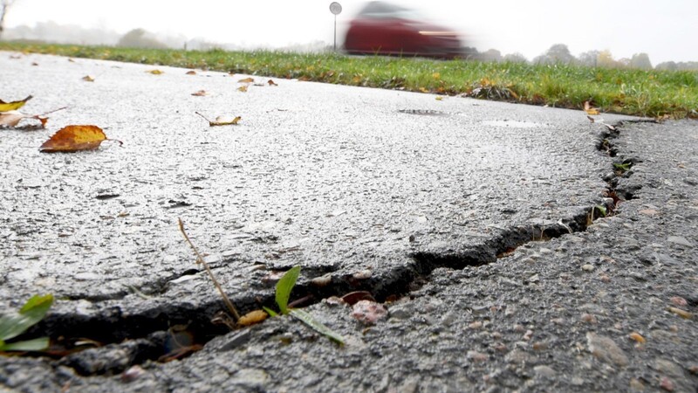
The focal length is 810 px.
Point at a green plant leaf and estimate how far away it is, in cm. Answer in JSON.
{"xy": [316, 325], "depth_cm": 41.7}
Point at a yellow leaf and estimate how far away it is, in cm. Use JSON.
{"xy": [74, 140], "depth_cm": 77.9}
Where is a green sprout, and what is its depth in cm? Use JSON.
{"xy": [297, 312], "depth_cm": 42.9}
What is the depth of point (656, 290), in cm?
46.4
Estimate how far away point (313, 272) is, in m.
0.473
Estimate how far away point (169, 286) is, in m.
0.446
